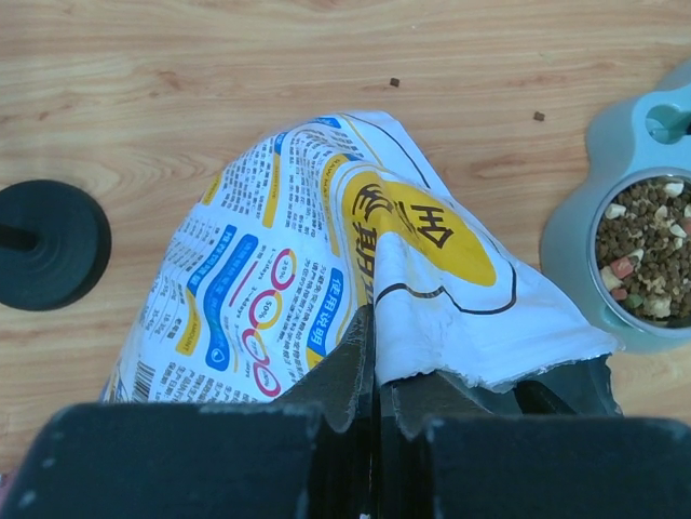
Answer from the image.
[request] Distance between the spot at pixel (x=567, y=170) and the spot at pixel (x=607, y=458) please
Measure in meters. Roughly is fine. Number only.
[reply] 0.43
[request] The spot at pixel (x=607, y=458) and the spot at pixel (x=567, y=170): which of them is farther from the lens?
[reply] spot at pixel (x=567, y=170)
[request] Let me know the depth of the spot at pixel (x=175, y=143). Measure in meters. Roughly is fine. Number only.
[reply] 0.42
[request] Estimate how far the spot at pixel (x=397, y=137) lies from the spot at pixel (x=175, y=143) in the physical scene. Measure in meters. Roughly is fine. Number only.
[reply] 0.26
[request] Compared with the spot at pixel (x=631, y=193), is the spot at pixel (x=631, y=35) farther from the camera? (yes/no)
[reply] yes
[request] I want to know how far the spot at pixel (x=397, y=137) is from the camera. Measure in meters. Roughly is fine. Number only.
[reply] 0.23
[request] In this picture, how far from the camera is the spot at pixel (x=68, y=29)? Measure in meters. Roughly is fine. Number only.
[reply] 0.44
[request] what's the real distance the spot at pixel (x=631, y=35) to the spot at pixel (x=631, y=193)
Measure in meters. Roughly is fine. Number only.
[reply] 0.18
